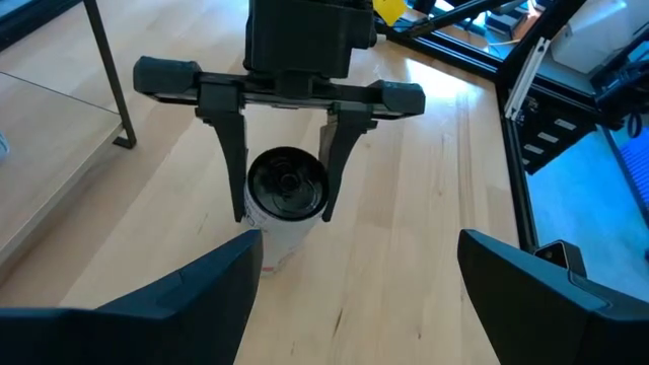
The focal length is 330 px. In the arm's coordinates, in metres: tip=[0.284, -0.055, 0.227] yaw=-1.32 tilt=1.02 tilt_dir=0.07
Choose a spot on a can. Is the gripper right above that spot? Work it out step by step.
Can: at (287, 198)
Going straight down, the gripper lands at: (262, 360)
Offset right in the picture ≈ -0.013 m (as if seen from straight overhead; perspective puts the point's pixel right of the landing spot)
Offset up in the picture ≈ 0.074 m
Picture right, in the arm's axes = (cos(yaw), sin(yaw)) = (cos(-1.32), sin(-1.32)) = (0.248, -0.969)
Picture up, in the arm's axes = (-sin(yaw), cos(yaw)) = (0.969, 0.248)
Move = offset right × picture right + offset up × picture up = -0.013 × (0.248, -0.969) + 0.074 × (0.969, 0.248) = (0.068, 0.031) m
Target = tip + move = (0.284, -0.055) + (0.068, 0.031) = (0.352, -0.024) m
Length of the move = √(0.068² + 0.031²) = 0.075 m
Lined up (within 0.02 m)? 0.075 ≥ 0.02, so no
